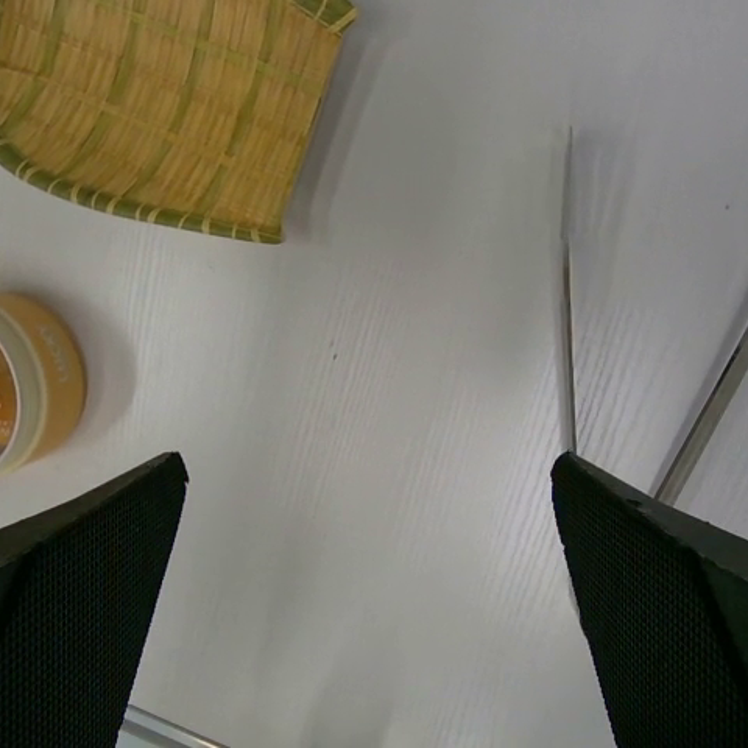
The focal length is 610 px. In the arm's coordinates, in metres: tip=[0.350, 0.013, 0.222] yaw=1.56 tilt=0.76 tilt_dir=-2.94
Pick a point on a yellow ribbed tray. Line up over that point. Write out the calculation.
Yellow ribbed tray: pixel (164, 112)
Spot straight below the gripper: (439, 367)
Offset right in the picture ≈ -0.162 m
Offset up in the picture ≈ 0.145 m
Picture right, in the arm's axes = (cos(yaw), sin(yaw)) = (cos(1.56), sin(1.56)) = (0.011, 1.000)
Picture up, in the arm's axes = (-sin(yaw), cos(yaw)) = (-1.000, 0.011)
Move = offset right × picture right + offset up × picture up = -0.162 × (0.011, 1.000) + 0.145 × (-1.000, 0.011) = (-0.147, -0.160) m
Target = tip + move = (0.350, 0.013) + (-0.147, -0.160) = (0.203, -0.147) m
Length of the move = √((-0.147)² + (-0.160)²) = 0.217 m
Lined up to begin with (within 0.02 m)? 0.217 ≥ 0.02, so no
